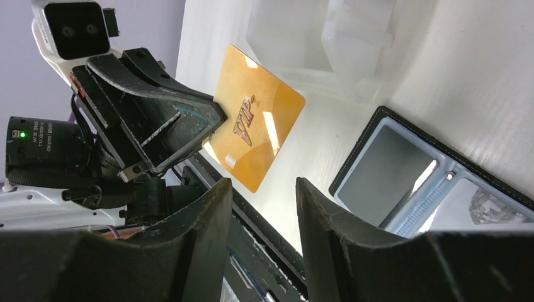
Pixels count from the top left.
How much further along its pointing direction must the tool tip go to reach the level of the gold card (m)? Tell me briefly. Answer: Around 0.035 m forward.
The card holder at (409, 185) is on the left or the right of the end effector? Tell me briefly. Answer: I'd say right.
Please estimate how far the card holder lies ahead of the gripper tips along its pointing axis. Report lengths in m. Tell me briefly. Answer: 0.034 m in the pointing direction.
